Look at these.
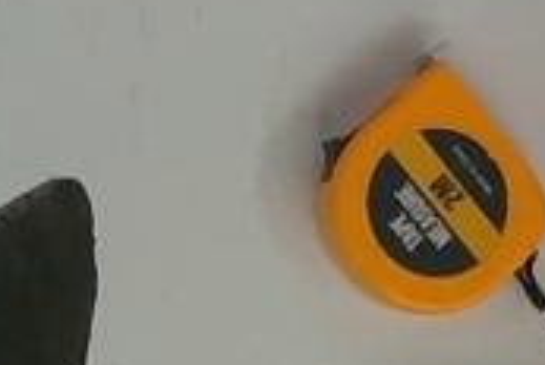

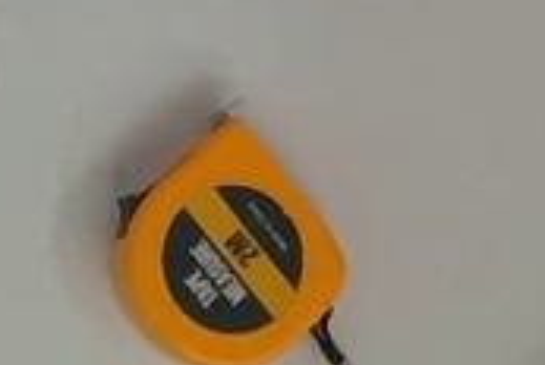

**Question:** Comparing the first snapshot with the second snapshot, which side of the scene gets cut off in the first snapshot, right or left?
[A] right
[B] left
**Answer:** A

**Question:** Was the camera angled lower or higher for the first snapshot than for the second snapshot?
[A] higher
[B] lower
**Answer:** B

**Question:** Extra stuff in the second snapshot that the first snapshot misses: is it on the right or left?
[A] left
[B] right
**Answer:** B

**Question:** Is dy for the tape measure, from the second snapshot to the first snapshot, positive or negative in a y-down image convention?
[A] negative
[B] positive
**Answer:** A

